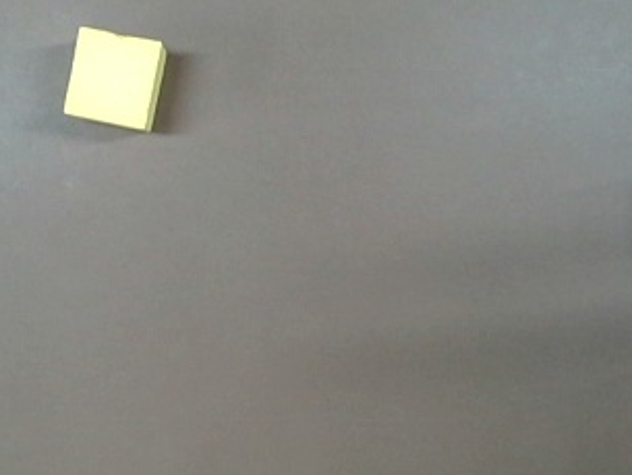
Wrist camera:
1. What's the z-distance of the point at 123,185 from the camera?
621 millimetres
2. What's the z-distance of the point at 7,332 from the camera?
619 millimetres
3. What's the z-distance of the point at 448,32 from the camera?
643 millimetres
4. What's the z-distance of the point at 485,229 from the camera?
662 millimetres
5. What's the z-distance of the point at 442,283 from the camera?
662 millimetres
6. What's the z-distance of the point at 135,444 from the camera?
641 millimetres
